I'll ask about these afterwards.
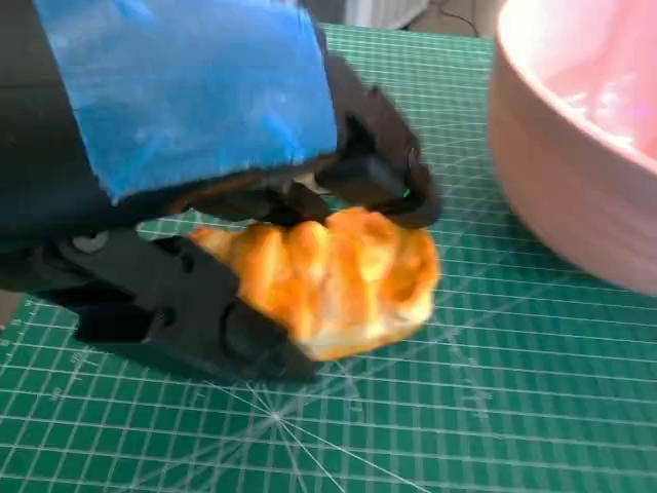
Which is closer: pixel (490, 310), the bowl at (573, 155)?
bowl at (573, 155)

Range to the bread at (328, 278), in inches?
6.4

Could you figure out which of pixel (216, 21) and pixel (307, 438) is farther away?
pixel (307, 438)

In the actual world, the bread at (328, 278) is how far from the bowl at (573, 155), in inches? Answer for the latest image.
4.0

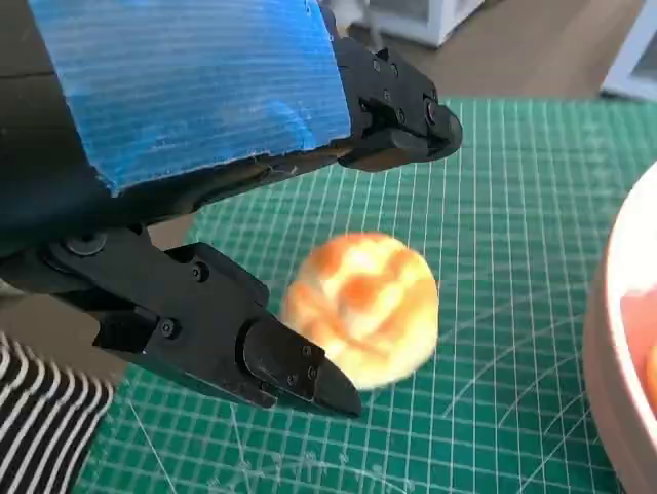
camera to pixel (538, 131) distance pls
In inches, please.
11.1

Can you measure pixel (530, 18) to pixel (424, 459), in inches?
65.9

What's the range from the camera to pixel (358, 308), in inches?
7.0

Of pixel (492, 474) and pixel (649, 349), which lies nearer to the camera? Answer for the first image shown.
pixel (492, 474)

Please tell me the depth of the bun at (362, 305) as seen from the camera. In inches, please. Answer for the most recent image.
7.0

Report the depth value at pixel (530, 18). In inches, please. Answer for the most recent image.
55.6

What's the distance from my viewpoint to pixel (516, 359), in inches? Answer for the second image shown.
7.9

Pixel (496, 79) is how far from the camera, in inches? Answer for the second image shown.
49.8

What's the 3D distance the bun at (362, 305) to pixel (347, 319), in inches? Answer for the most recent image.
0.4

